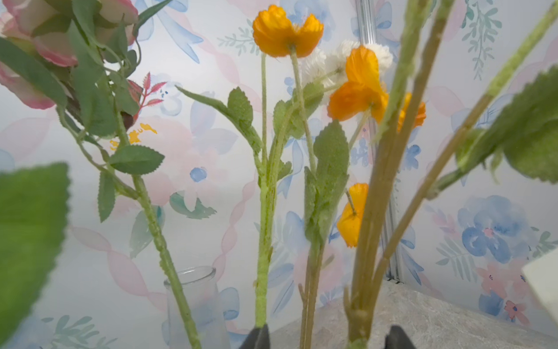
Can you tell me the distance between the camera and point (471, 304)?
2.081 ft

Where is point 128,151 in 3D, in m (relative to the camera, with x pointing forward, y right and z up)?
(0.188, -0.084, 0.012)

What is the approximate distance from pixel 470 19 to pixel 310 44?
1.762ft

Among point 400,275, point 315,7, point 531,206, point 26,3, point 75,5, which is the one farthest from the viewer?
point 400,275

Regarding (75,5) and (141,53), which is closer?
(75,5)

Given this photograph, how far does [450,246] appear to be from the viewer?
66.2cm

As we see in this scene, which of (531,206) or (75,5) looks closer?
(75,5)

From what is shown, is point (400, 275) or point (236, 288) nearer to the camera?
point (236, 288)

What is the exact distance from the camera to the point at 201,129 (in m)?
0.622

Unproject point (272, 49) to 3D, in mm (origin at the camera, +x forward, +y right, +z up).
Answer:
(219, -3, 85)

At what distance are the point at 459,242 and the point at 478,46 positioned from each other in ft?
1.331

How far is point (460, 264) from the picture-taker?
645mm

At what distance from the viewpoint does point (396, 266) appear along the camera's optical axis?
81.6 cm

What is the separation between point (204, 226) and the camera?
2.028 feet

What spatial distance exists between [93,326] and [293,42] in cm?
54.6

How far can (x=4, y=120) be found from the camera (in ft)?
1.650

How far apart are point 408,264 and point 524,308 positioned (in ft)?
0.946

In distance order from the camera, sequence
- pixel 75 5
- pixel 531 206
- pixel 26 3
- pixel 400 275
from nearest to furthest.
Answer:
pixel 75 5, pixel 26 3, pixel 531 206, pixel 400 275

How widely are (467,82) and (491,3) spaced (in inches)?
5.53

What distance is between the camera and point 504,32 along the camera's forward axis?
0.494 m

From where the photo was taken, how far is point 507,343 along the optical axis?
446 millimetres

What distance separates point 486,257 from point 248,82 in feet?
2.084

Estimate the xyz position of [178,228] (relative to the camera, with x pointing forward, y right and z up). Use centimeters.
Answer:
(59.9, -18.0, -9.5)
